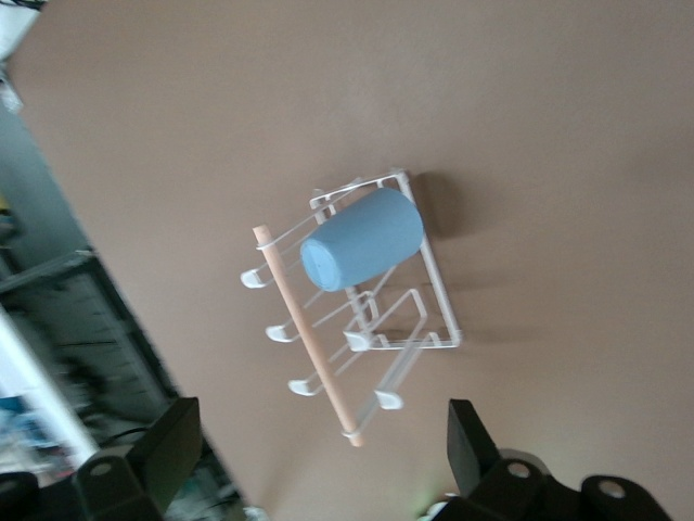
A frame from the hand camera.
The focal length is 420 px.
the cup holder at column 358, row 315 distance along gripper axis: 0.42 metres
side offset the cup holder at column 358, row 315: Right by 0.02 metres
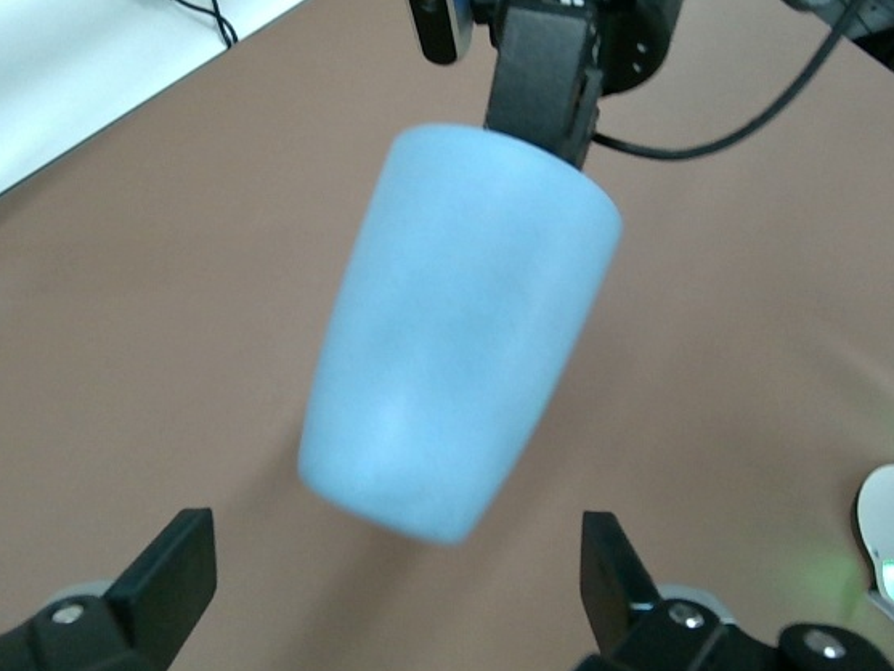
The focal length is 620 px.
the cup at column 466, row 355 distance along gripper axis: 0.03 metres
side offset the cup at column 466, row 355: Right by 0.02 metres
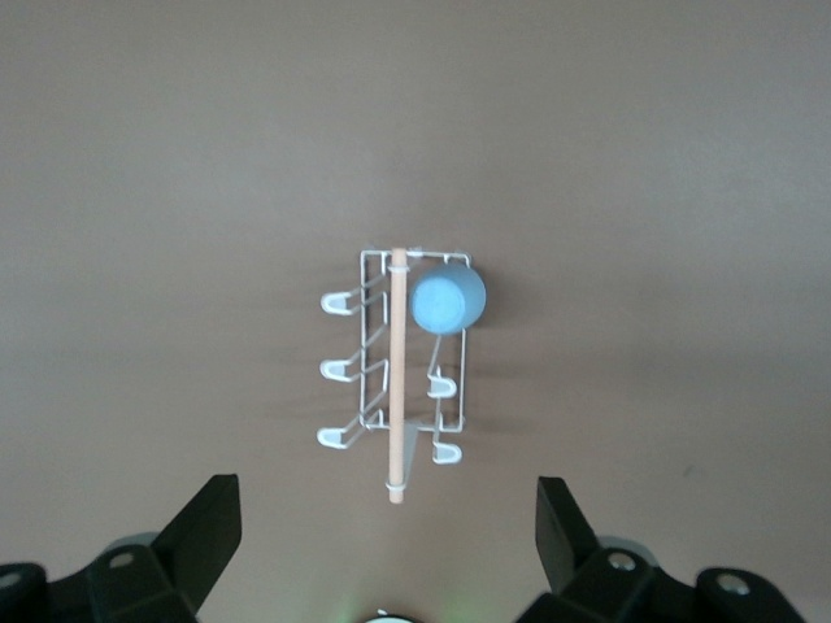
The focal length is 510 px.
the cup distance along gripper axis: 0.31 metres
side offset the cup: Right by 0.04 metres
